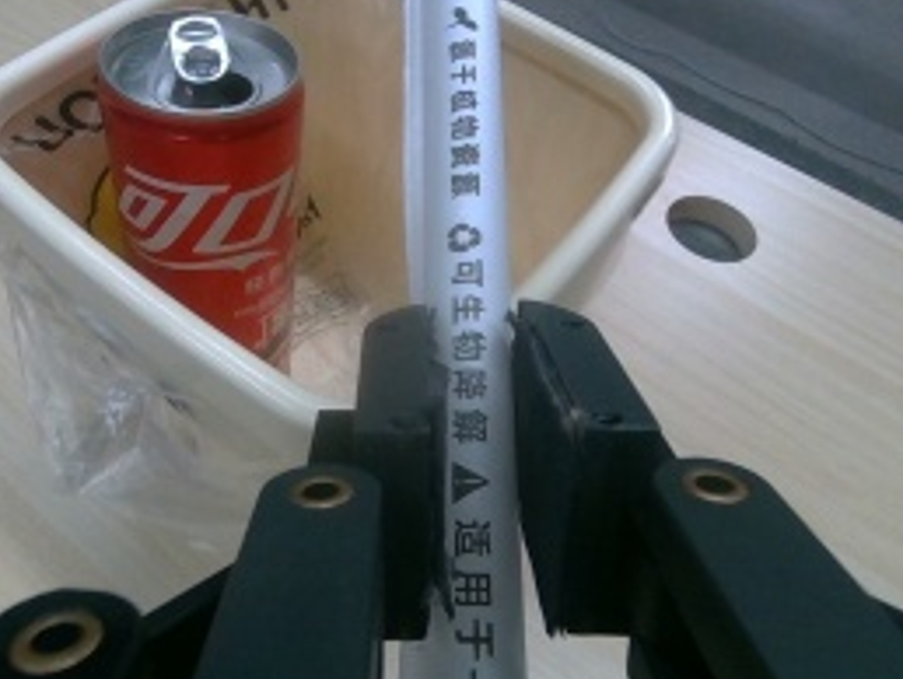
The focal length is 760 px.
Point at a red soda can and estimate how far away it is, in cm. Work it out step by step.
Position in the image: (197, 68)
Endpoints: (117, 189), (295, 189)
Size in pixels = 295 − 117 = 178 px
Physical size ≈ 5.0 cm
Depth = focal length × physical size ÷ size in pixels = 760 × 5.0 ÷ 178 = 21.3 cm
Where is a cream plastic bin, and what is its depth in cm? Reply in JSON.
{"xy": [141, 379], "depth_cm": 19.1}
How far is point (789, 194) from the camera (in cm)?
43.7
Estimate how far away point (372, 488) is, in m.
0.07
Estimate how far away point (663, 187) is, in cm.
42.9
